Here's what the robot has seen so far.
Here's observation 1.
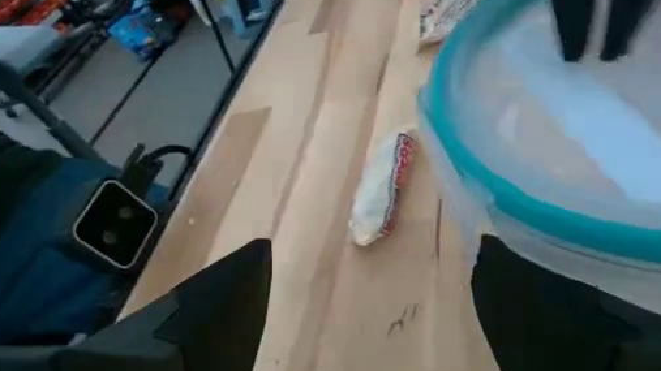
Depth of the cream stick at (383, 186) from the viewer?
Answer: 21.8 cm.
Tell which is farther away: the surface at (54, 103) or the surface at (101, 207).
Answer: The surface at (54, 103).
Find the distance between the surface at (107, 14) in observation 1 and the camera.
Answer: 289.6 cm.
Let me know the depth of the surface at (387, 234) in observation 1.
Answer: 19.9 cm.
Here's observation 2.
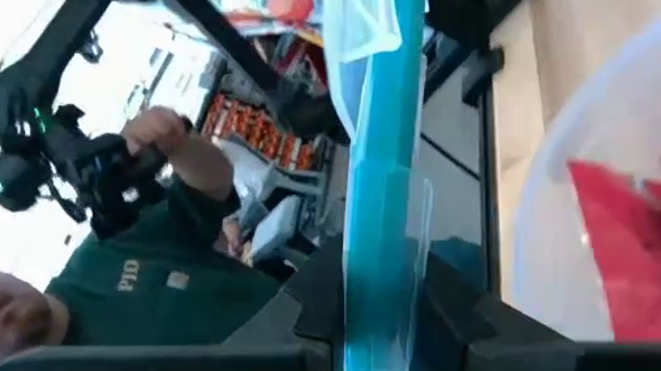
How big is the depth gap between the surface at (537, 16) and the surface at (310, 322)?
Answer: 28.8 cm.
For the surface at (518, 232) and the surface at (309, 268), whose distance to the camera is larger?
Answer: The surface at (518, 232).
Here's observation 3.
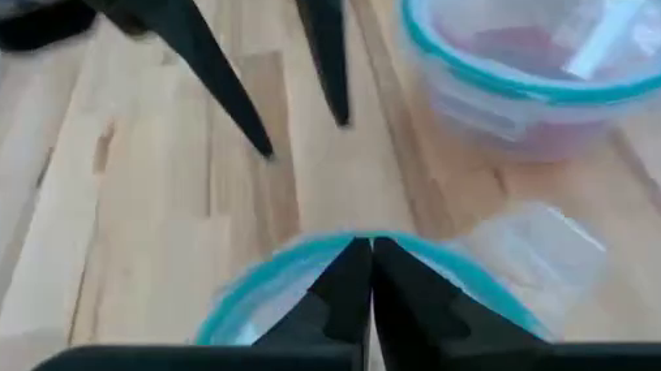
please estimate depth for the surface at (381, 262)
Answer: 8.9 cm.
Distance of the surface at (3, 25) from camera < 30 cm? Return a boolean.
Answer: True
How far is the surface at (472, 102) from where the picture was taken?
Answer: 22.8 cm.
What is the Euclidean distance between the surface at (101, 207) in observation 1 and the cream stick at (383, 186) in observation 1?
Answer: 16.4 cm.
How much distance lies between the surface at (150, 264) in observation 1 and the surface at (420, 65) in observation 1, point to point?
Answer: 21.2 cm.
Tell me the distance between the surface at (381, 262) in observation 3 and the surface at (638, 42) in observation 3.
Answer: 22.6 cm.
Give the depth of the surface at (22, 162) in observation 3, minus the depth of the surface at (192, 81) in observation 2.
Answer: -363.5 cm.
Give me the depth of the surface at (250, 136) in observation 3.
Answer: 13.7 cm.
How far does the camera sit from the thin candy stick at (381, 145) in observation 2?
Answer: 7.6 cm.
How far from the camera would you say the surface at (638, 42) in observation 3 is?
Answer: 22.5 cm.
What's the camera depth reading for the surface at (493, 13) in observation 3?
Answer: 27.7 cm.
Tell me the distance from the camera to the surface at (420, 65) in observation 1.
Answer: 27.4 cm.
